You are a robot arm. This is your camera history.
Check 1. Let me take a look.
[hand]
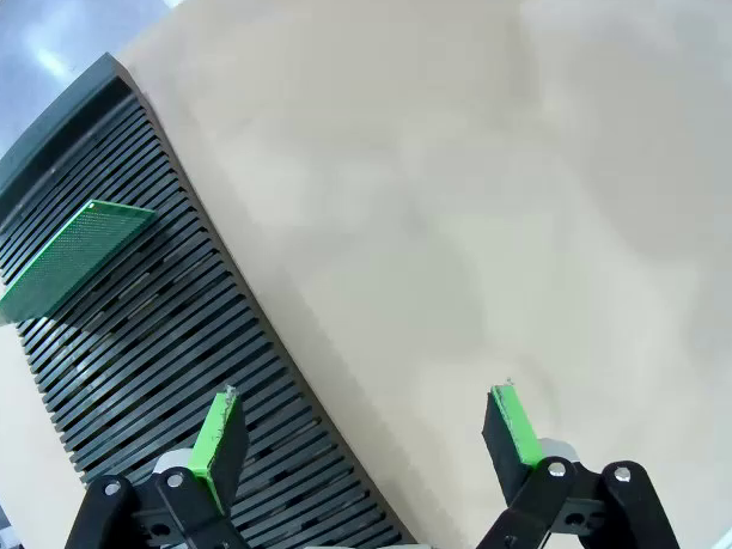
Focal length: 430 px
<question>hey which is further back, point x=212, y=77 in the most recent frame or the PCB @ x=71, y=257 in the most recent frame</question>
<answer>point x=212, y=77 in the most recent frame</answer>
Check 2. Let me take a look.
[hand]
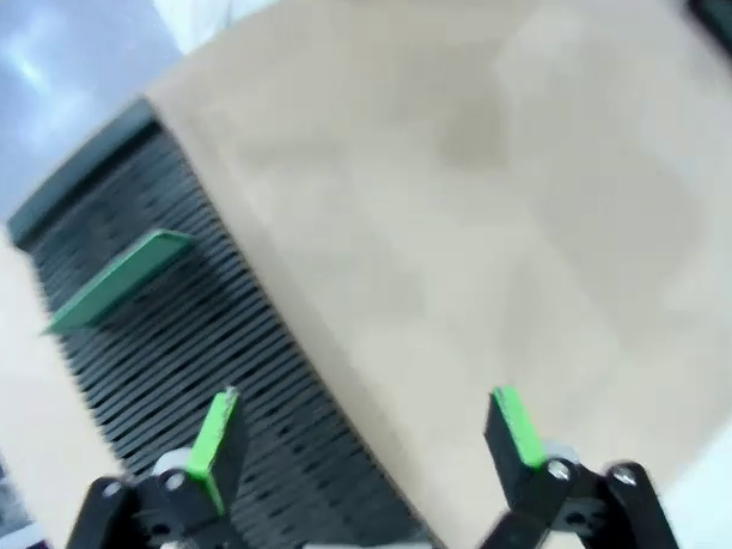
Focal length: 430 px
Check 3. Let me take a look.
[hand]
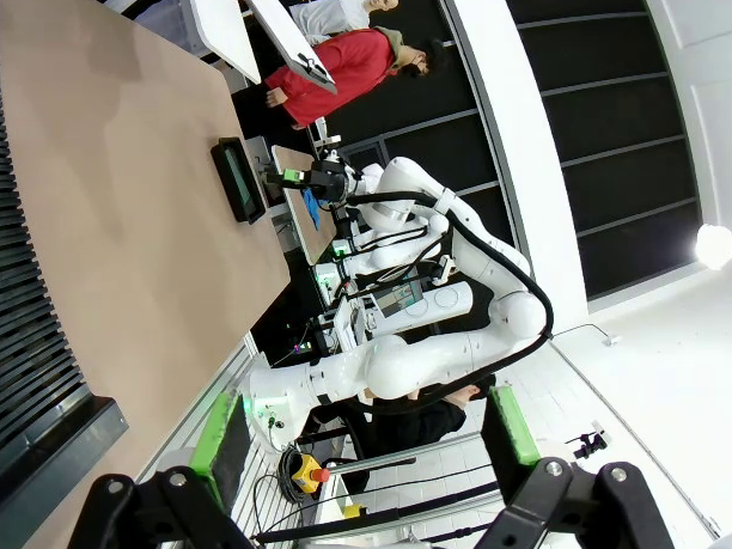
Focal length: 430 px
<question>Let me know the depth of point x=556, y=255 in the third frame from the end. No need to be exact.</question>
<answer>about 24cm</answer>
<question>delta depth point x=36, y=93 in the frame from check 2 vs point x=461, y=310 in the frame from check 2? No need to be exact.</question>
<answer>about 111cm</answer>
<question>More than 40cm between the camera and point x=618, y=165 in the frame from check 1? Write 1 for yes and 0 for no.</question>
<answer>0</answer>
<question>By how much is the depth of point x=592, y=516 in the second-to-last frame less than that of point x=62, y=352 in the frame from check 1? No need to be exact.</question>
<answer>14cm</answer>
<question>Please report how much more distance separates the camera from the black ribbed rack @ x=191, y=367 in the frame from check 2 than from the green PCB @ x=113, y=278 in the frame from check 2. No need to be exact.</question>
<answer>about 4cm</answer>
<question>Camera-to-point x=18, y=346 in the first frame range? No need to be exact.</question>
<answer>about 25cm</answer>
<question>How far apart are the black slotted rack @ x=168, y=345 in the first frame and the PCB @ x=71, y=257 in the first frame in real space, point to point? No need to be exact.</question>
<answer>about 8cm</answer>
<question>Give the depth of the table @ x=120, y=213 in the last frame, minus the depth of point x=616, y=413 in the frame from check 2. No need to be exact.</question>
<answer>16cm</answer>
